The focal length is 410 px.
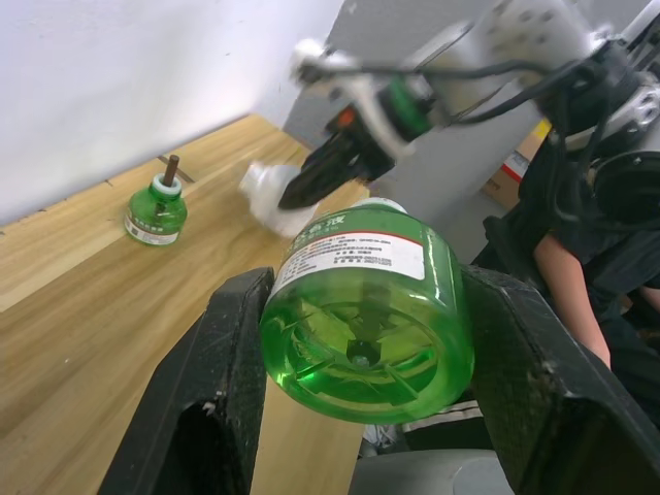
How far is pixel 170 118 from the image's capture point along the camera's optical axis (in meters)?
0.40

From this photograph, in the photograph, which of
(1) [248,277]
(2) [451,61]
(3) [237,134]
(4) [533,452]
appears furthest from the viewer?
(3) [237,134]

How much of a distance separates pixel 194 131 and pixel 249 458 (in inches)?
17.61

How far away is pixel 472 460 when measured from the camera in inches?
13.62

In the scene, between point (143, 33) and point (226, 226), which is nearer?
point (143, 33)

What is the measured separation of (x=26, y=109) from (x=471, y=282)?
27.7 cm

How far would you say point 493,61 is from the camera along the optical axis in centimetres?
25.4

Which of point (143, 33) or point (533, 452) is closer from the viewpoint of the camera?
point (533, 452)

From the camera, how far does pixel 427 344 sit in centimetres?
7.9

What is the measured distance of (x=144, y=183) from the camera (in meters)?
0.37

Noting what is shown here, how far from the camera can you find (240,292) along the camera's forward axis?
0.08 m

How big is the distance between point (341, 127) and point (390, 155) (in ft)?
0.14

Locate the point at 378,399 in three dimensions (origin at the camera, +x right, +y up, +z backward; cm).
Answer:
(1.2, -3.5, -9.0)

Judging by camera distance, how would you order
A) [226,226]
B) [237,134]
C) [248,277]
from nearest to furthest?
[248,277] < [226,226] < [237,134]

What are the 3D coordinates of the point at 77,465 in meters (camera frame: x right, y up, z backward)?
(-0.124, -0.113, -0.204)

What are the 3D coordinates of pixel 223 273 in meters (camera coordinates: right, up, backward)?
(-0.085, -0.025, -0.341)

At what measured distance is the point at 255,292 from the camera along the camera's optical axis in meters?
0.09

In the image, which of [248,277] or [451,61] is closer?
[248,277]

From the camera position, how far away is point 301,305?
8.0cm

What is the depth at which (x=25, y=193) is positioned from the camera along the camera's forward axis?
0.28m

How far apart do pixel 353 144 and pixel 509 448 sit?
0.855ft

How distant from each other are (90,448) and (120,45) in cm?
25.4

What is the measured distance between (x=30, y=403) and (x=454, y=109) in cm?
30.6
